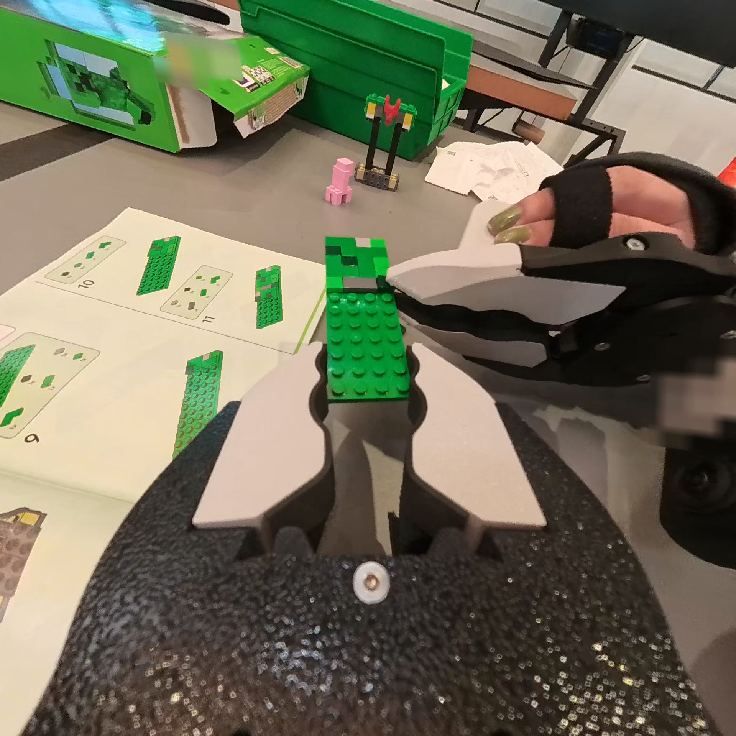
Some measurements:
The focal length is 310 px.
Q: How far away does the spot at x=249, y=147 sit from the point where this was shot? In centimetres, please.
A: 38cm
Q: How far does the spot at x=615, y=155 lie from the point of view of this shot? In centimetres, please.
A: 14cm
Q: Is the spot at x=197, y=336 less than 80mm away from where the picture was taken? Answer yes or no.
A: no
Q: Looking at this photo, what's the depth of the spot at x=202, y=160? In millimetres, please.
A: 331mm
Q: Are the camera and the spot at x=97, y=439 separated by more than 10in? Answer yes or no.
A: no
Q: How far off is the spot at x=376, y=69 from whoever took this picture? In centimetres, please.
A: 39cm
